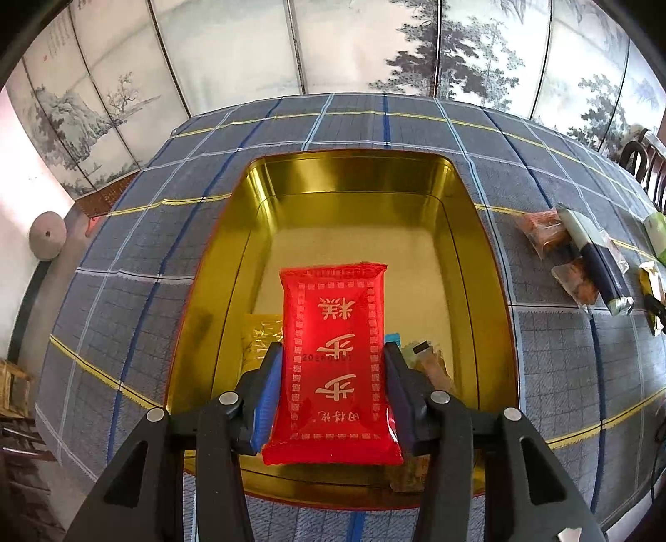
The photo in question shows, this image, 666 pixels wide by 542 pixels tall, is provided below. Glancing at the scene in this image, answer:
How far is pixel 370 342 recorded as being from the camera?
0.12 meters

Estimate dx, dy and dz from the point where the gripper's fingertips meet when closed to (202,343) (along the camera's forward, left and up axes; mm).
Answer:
(9, 79, -2)

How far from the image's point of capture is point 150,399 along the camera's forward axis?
14.4 centimetres

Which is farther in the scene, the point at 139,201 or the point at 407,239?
the point at 139,201

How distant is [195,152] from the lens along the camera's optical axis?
0.33 m

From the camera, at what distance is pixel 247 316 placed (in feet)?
0.56

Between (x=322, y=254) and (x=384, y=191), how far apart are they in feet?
0.29

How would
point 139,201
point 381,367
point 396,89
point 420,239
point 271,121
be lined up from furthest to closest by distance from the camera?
point 396,89 > point 271,121 > point 139,201 > point 420,239 > point 381,367

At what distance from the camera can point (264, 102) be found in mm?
414

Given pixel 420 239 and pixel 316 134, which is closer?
pixel 420 239

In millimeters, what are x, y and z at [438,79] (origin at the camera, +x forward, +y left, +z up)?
(628, -374, 713)

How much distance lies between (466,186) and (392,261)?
137 millimetres

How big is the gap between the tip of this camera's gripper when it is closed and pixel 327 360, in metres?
0.02

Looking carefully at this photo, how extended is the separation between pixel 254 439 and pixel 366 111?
432 millimetres

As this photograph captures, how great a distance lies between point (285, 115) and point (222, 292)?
345mm

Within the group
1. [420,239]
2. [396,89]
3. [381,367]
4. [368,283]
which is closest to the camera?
[381,367]

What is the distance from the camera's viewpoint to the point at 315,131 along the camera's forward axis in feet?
1.02

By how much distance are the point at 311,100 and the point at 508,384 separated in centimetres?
50.7

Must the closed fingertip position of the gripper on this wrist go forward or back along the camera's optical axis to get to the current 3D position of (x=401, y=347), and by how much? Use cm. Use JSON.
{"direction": "forward", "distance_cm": 2.4}

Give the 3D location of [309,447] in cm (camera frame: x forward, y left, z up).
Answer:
(9.2, 1.0, -6.9)

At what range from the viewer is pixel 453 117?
0.33 meters

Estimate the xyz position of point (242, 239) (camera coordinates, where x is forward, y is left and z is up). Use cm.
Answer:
(19.5, 7.2, 3.6)

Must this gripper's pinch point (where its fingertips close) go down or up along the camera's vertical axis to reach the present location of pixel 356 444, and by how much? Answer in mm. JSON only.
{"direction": "down", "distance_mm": 32}

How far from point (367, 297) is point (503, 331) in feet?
0.24

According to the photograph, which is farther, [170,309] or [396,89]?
[396,89]

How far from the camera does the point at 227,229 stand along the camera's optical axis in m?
0.17

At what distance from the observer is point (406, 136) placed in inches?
11.38
